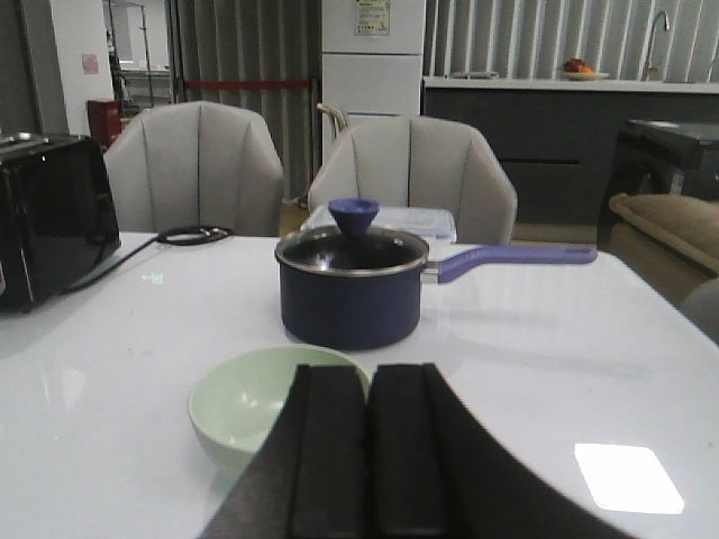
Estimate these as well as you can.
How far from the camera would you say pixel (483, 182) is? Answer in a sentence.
I'd estimate 1.29m.
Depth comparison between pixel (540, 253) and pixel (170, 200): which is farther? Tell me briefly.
Pixel (170, 200), I'd say.
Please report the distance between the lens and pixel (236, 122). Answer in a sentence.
That's 1.43m.
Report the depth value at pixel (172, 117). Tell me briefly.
Around 1.44m.
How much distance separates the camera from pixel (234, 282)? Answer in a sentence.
It's about 0.75m away.
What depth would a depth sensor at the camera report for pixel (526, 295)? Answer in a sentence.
It's 0.73m away.
